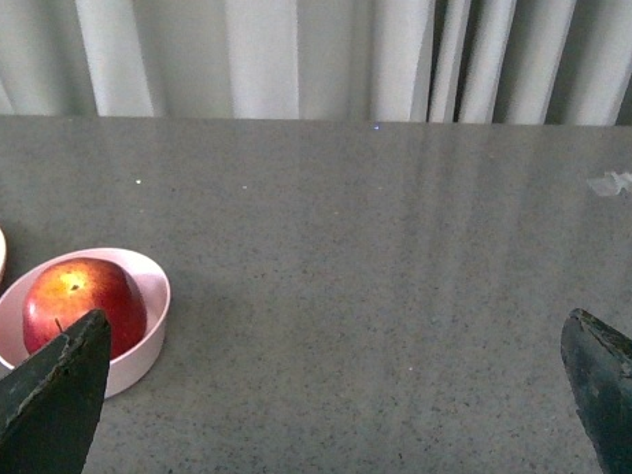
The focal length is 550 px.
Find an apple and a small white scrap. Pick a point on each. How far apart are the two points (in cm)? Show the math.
Apple: pixel (76, 285), depth: about 34.4 cm
Small white scrap: pixel (609, 185), depth: about 59.1 cm
Gap in the image plane: about 48.8 cm
Depth gap = 59.1 - 34.4 = 24.7 cm
Straight-line distance = sqrt(gap in the image plane^2 + depth gap^2) = sqrt(48.8^2 + 24.7^2) = 54.7 cm
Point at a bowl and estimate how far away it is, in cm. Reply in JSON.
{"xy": [130, 366], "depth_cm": 36.0}
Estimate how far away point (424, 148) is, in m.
0.67
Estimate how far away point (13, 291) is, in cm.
39.3
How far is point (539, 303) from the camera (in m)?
0.44
